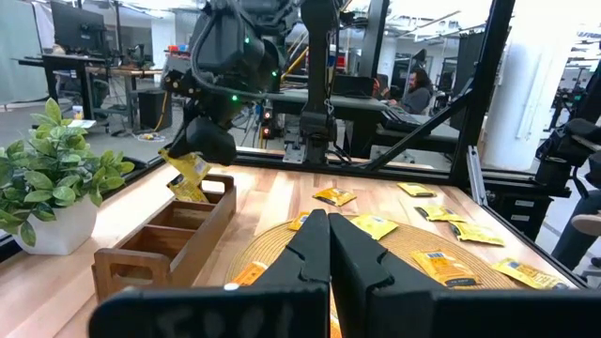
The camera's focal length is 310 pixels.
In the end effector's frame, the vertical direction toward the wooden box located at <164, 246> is down.
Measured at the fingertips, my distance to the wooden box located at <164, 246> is 34.5 cm.
